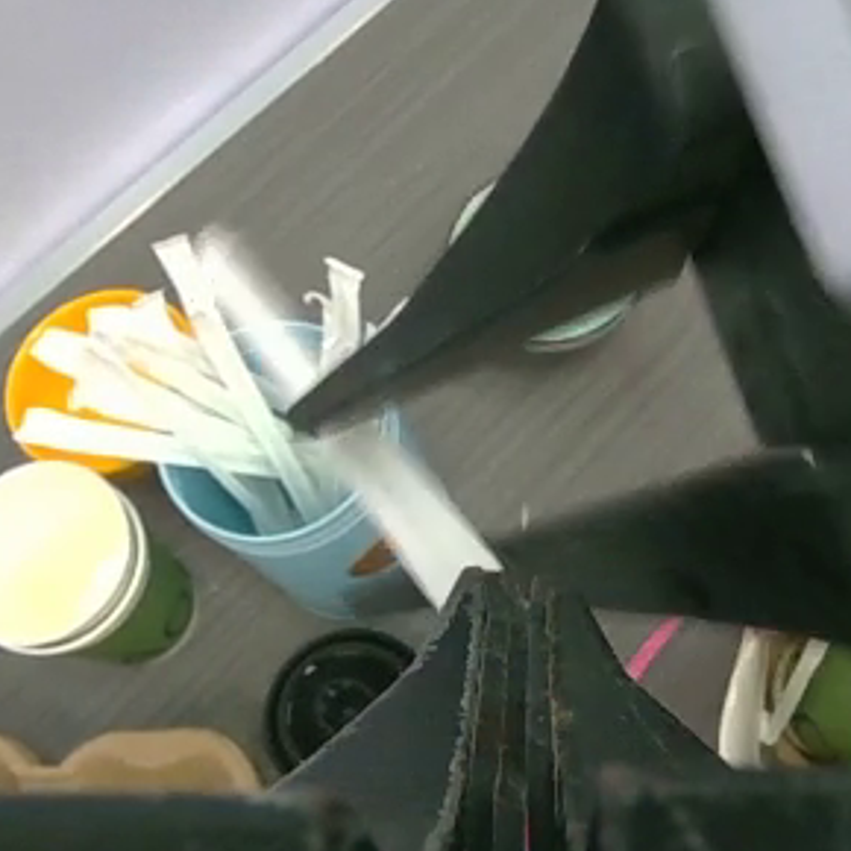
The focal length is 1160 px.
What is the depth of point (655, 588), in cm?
16.1
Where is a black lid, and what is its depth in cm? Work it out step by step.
Location: (344, 670)
Endpoints: (266, 737), (380, 635)
Size in the image = √((380 − 266)² + (737 − 635)²) = 153 px
Physical size ≈ 7.5 cm
Distance from the camera = focal length × physical size ÷ size in the image = 1160 × 7.5 ÷ 153 = 56.9 cm
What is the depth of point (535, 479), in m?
0.651
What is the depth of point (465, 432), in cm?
66.5
